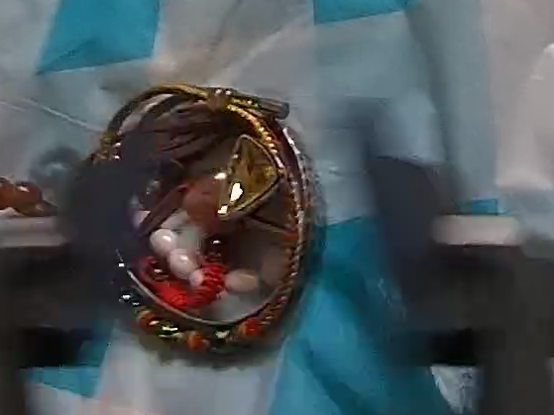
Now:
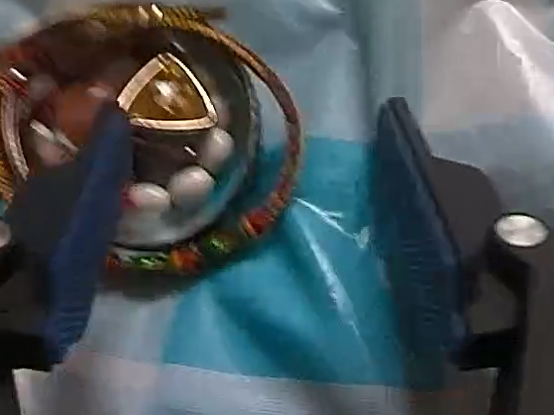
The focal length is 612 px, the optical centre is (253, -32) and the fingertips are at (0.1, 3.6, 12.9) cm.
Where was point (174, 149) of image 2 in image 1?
[267, 232]
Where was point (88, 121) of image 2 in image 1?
[184, 209]
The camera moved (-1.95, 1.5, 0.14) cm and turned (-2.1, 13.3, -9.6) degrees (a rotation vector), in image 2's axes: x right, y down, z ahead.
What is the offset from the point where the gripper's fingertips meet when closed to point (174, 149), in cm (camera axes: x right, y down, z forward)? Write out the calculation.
Same point in image 1: (267, 232)
Lens distortion: noticeable, but triangulation still works here
With the camera's turn undone = (267, 232) rotated by (2.1, -13.3, 9.6) degrees = (81, 200)
Parallax in x = 81 - 174 = -93 px
Pixels from centre = 81 - 253 = -172 px
Depth = (focal length * move right - pixels from centre * move ahead) / parallax = (612 * (-1.95) - (-172) * 0.14) / (-93) = (-1193.4 - (-24.08)) / (-93) = -1169.32 / (-93) = 12.6 cm
Right of the camera ~ -1.7 cm
Down from the camera ~ 3.9 cm
Offset = (right, down, depth) - fingertips = (-1.7, 3.9, 12.6) - (0.1, 3.6, 12.9) = (-1.8, 0.3, -0.3) cm
Between the fingers? yes
